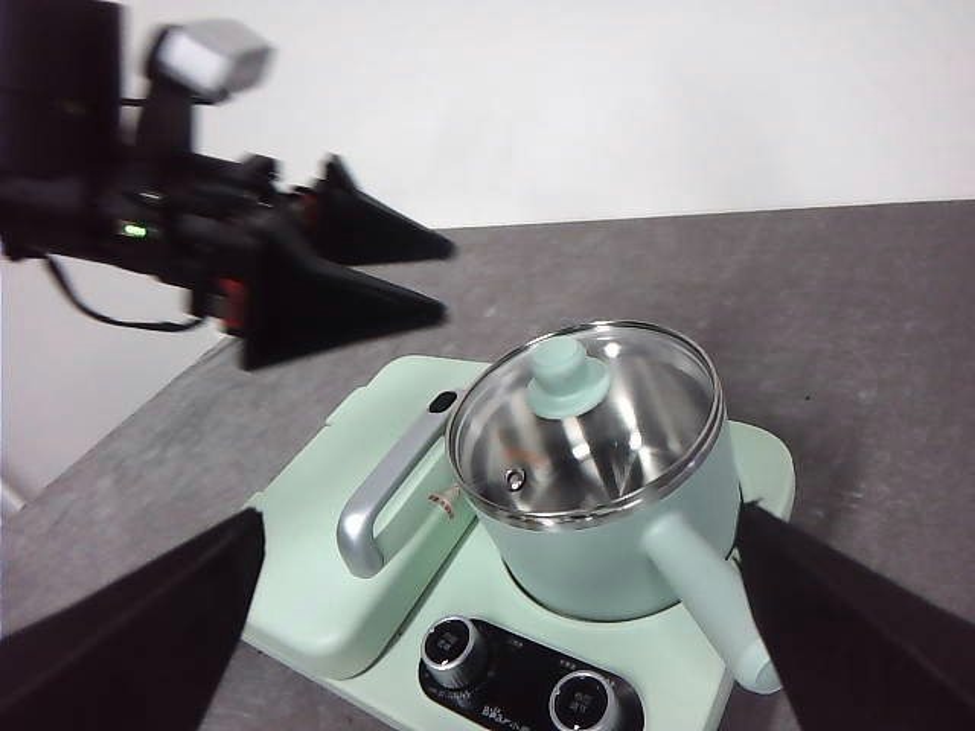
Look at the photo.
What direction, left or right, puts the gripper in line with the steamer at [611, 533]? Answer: Right.
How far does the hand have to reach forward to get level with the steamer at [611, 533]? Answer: 7.0 in.
